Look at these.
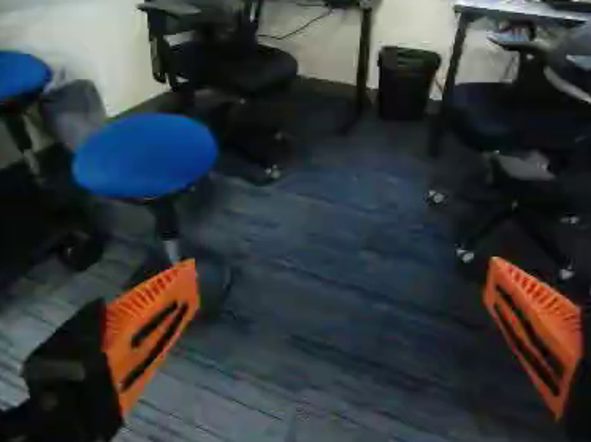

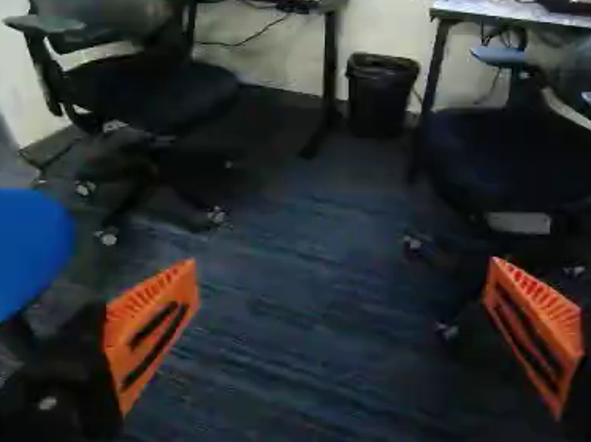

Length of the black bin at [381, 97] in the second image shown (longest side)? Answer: 0.46m, roughly.
